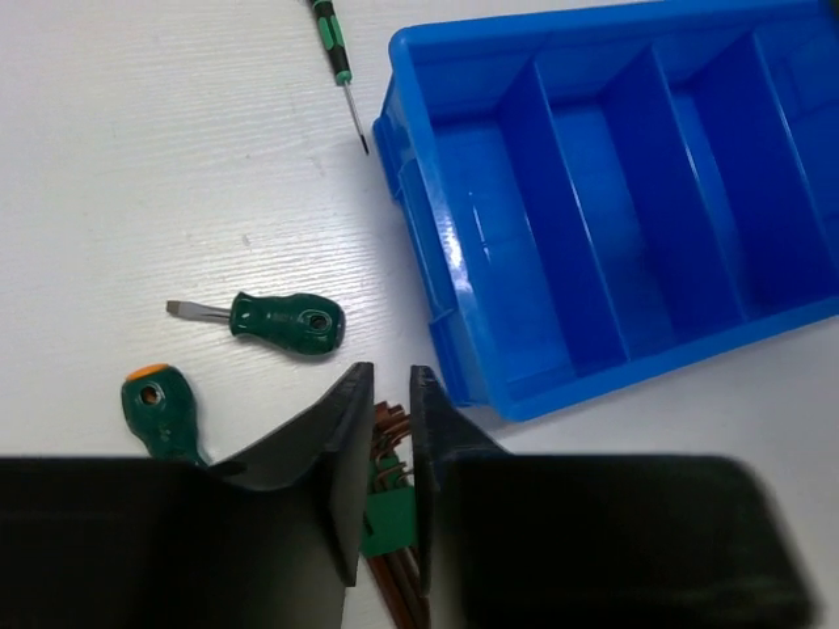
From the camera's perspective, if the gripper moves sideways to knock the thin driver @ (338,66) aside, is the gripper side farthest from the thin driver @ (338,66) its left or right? Right
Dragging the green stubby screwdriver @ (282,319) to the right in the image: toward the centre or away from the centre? Toward the centre
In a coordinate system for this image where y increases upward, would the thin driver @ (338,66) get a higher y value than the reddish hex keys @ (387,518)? Yes
